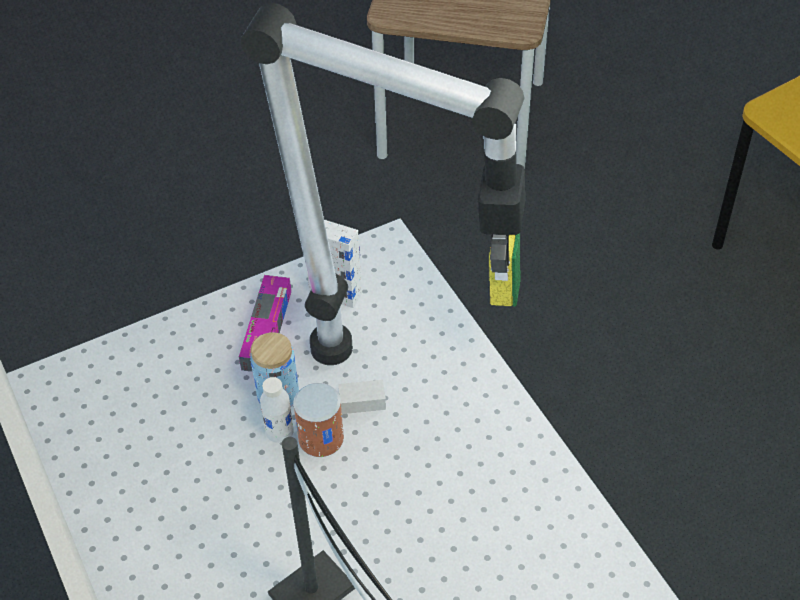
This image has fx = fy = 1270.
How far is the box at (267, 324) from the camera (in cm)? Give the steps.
Real size ≈ 5.5 cm
Endpoints: (250, 319), (280, 328)
Size in the image = √((280 - 250)² + (328 - 319)²) = 31 px
Depth = focal length · real size / size in the image = 1270 · 5.5 / 31 = 225.3 cm
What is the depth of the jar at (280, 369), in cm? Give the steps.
Real size ≈ 6.7 cm
Endpoints: (253, 373), (295, 367)
Size in the image = √((295 - 253)² + (373 - 367)²) = 42 px
Depth = focal length · real size / size in the image = 1270 · 6.7 / 42 = 202.6 cm
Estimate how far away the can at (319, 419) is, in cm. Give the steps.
Real size ≈ 7.0 cm
Endpoints: (296, 422), (341, 417)
Size in the image = √((341 - 296)² + (422 - 417)²) = 45 px
Depth = focal length · real size / size in the image = 1270 · 7.0 / 45 = 197.6 cm
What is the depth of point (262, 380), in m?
2.044
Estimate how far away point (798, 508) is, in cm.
276.1
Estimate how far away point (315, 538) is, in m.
1.957
